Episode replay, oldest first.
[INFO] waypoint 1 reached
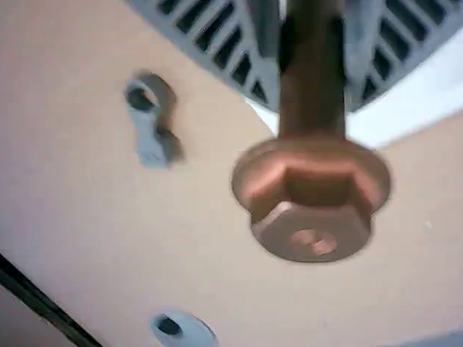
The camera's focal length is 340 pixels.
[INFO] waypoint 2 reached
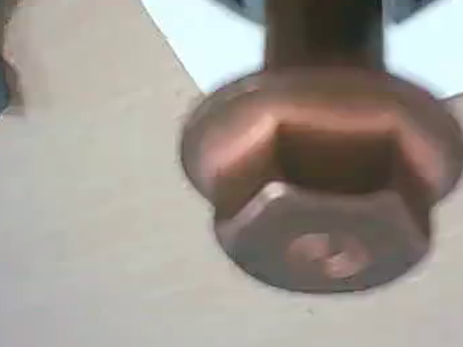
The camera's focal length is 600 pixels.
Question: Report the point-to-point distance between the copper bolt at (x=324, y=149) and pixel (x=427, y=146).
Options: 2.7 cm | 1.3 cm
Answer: 1.3 cm

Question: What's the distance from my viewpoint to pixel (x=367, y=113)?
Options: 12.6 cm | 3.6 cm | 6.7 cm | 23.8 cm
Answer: 6.7 cm

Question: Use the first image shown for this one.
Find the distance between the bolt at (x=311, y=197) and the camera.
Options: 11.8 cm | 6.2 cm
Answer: 6.2 cm

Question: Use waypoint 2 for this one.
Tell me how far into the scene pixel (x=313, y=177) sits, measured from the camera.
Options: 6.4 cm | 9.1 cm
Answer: 6.4 cm

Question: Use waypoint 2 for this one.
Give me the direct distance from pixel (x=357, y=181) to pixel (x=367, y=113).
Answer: 0.8 cm

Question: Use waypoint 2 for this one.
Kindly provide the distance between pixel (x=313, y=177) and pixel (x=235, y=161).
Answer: 1.0 cm

